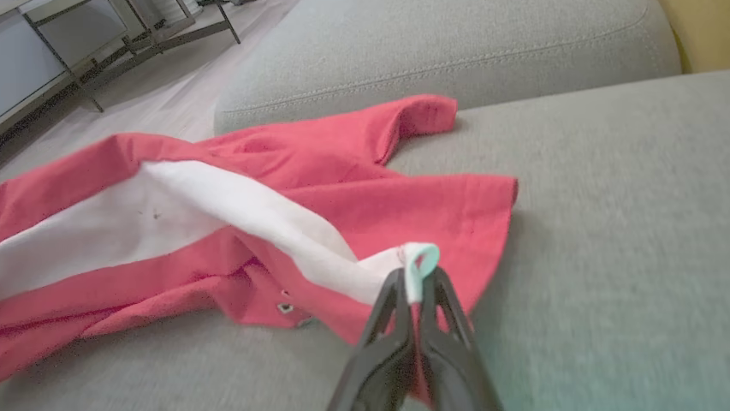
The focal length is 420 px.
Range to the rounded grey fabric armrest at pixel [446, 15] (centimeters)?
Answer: 48.0 cm
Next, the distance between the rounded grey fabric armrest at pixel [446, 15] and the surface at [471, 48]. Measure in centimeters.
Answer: 6.5 cm
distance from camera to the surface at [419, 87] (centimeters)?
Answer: 45.6 cm
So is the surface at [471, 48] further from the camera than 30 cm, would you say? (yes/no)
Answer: Yes
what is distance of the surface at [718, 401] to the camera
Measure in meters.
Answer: 0.097 m
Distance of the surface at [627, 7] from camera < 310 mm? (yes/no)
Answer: No
